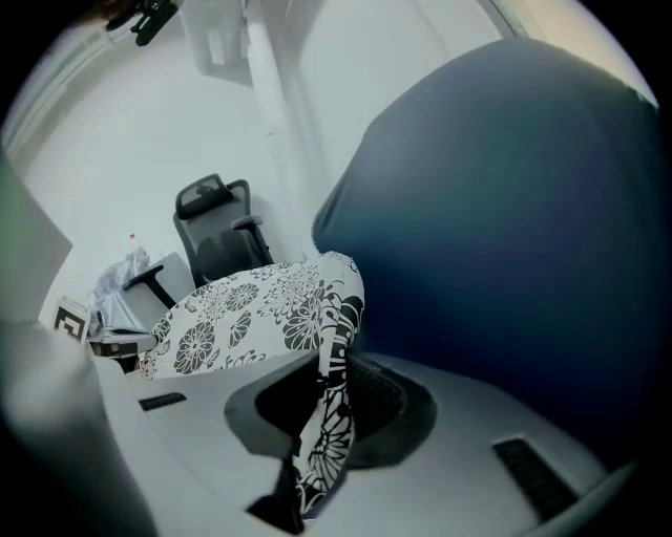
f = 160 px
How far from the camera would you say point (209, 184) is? 654 mm.
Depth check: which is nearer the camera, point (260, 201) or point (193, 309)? Point (193, 309).
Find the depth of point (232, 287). 289 mm.
